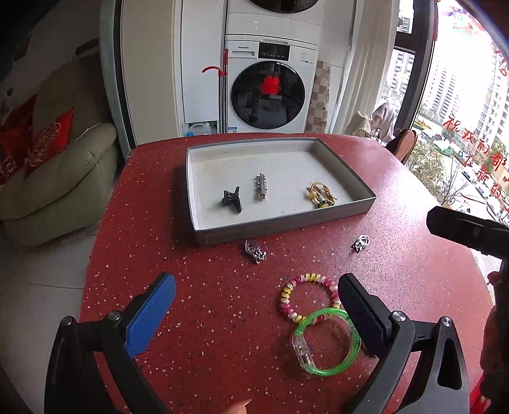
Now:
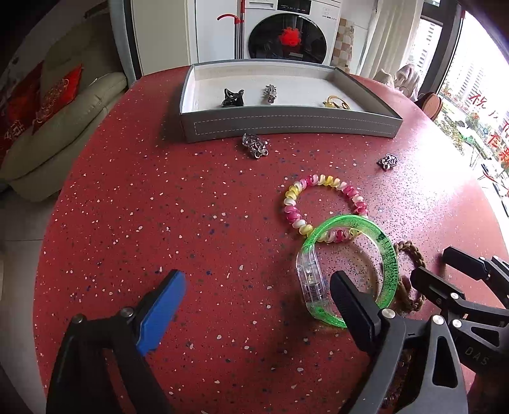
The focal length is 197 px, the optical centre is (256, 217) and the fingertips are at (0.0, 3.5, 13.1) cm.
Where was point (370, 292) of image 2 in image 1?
[343, 350]
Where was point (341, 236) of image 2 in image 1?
[322, 318]
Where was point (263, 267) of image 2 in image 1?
[271, 346]
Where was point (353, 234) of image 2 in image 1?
[329, 316]
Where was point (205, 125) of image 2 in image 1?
[214, 237]
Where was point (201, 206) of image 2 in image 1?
[223, 307]
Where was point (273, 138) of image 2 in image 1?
[268, 239]
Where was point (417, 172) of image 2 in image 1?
[387, 242]
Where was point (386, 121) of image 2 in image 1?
[361, 204]
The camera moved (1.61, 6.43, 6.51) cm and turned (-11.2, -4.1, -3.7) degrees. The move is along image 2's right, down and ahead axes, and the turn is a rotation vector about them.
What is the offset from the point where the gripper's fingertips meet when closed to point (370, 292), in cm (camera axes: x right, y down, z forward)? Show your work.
In image 1: (343, 350)
Lens distortion: too large to triangulate
Depth by eye ~ 11.9 cm
Right of the camera ~ 8.4 cm
Down from the camera ~ 5.5 cm
From the fingertips = (right, down, depth) - fingertips = (8.4, 5.5, 11.9) - (0.0, 3.5, 13.1) = (8.4, 2.0, -1.2) cm
Would the fingertips close on that exact spot? no
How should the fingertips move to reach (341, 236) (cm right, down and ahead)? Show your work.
In image 1: (322, 318)
Lens distortion: too large to triangulate
Depth by eye ~ 13.4 cm
Right of the camera ~ 6.2 cm
Down from the camera ~ 1.4 cm
From the fingertips = (right, down, depth) - fingertips = (6.2, 1.4, 13.4) - (0.0, 3.5, 13.1) = (6.2, -2.1, 0.3) cm
Would the fingertips close on that exact spot? no
